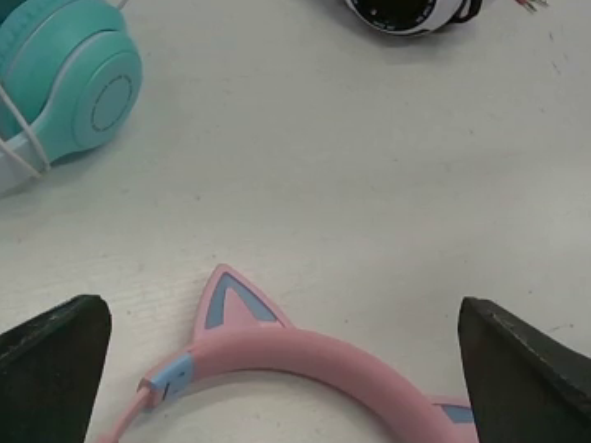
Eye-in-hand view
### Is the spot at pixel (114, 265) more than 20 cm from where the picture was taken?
Yes

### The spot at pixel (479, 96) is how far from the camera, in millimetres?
Depth: 507 mm.

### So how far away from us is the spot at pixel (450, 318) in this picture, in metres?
0.381 m.

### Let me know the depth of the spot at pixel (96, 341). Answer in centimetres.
Close to 14.3 cm.

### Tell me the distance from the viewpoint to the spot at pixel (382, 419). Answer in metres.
Roughly 0.333 m from the viewpoint.

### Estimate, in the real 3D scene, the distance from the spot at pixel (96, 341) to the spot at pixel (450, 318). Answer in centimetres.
They're about 27.5 cm apart.

